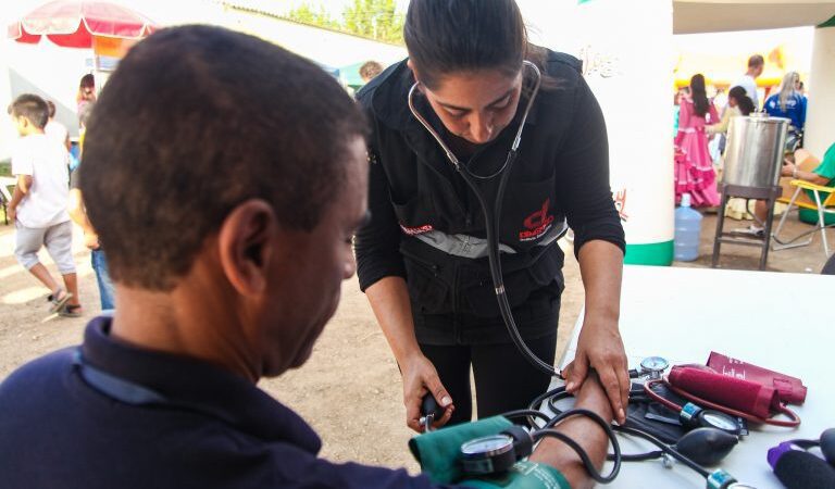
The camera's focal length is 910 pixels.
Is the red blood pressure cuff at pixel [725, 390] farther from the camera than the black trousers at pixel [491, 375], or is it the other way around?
black trousers
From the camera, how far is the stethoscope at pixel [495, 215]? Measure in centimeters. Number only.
168.5
